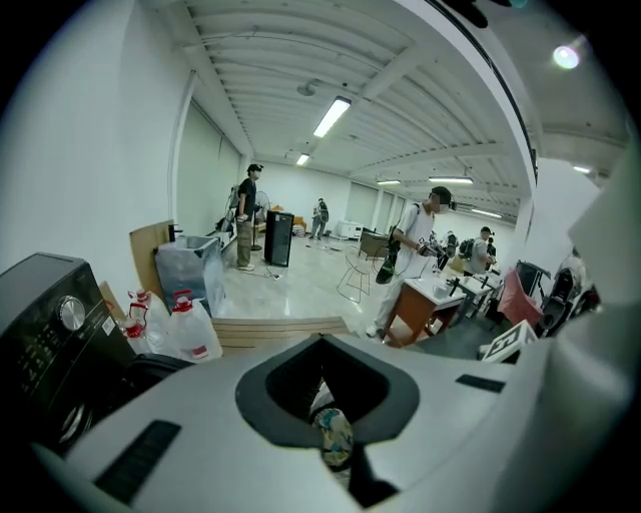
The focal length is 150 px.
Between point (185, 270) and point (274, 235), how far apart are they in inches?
68.14

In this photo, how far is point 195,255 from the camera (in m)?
1.064

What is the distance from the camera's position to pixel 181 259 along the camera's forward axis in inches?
40.80

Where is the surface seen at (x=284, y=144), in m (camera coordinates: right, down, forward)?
(-0.935, -3.253, 3.625)

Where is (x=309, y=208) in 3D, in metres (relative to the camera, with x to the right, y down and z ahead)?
(-0.291, -1.827, 5.273)

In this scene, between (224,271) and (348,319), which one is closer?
(348,319)

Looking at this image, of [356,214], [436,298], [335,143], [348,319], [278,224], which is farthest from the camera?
[356,214]

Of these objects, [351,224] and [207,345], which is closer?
[207,345]

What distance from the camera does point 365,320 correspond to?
5.913 ft

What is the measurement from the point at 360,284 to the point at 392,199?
3798 mm

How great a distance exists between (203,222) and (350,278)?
9.606 ft

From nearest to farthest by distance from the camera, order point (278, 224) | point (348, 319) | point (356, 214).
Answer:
point (348, 319), point (278, 224), point (356, 214)

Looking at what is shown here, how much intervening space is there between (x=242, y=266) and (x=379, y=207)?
463.3 cm

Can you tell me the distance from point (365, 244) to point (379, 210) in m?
1.602

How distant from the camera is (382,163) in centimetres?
362.0

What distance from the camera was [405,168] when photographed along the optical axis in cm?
361.8

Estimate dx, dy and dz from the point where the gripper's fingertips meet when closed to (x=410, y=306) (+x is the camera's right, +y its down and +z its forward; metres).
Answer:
(0.833, 0.372, 1.118)

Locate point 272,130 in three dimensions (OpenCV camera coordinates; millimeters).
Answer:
(-1038, -2972, 2783)

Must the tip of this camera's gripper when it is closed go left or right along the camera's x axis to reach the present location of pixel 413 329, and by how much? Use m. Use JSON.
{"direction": "right", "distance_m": 0.857}

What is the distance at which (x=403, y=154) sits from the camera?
9.332 ft

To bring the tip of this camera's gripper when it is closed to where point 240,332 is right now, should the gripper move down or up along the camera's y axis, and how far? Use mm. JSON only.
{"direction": "down", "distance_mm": 599}

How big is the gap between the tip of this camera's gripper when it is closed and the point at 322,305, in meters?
1.948

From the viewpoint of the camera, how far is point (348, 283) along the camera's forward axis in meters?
2.685

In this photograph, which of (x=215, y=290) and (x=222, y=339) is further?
(x=215, y=290)

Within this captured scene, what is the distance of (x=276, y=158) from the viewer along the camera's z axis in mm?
4569

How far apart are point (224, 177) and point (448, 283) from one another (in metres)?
4.408

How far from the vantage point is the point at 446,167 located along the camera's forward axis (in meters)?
2.612
